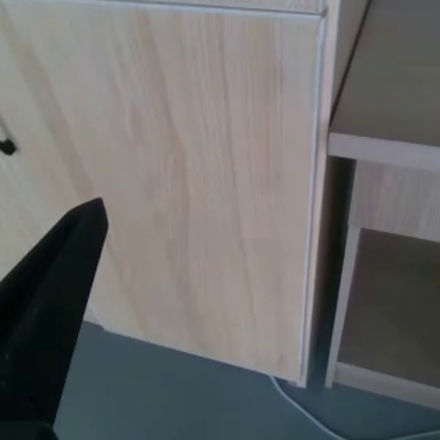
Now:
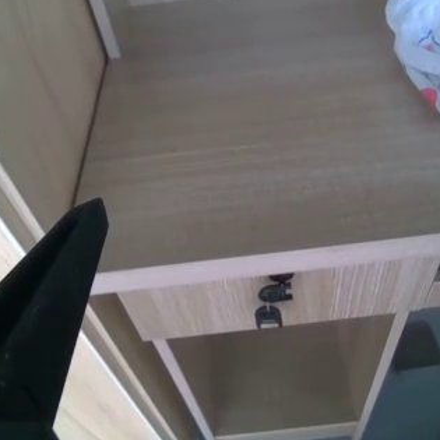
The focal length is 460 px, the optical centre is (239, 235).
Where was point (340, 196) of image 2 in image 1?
out of view
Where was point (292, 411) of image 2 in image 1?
[416, 365]
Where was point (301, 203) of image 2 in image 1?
out of view
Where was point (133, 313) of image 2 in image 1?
[356, 190]
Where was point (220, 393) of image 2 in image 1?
[351, 326]
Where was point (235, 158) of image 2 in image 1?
out of view
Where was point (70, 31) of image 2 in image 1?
out of view
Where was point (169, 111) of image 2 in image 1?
[432, 36]
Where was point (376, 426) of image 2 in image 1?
out of view
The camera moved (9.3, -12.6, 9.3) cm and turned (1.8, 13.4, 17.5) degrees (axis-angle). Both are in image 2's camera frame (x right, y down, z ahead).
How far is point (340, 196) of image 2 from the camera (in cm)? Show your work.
In image 1: out of view, so can't triangulate
Depth by eye ≈ 39.1 cm
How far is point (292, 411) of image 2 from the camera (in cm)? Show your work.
In image 1: (416, 365)
Lens distortion: small
Without the rotation = (416, 365) rotated by (-1.8, -13.4, -17.5) degrees = (334, 331)
Shift in y = 331 − 411 = -80 px
Pixels from centre = 331 − 235 = 96 px
Depth = (focal length × move down − pixels from centre × move ahead) / shift = (460 × (-12.6) − 96 × 9.3) / (-80) = (-5796 − 892.8) / (-80) = -6688.8 / (-80) = 83.6 cm
